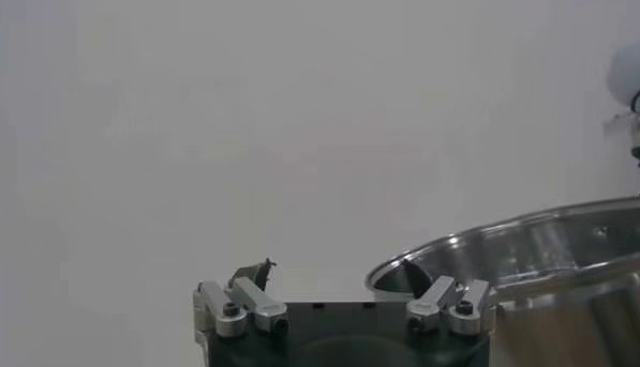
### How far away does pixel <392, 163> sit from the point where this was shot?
69 cm

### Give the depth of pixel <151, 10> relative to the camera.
66 cm

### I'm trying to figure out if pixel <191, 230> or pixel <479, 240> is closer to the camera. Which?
pixel <479, 240>

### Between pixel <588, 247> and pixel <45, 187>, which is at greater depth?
pixel <45, 187>

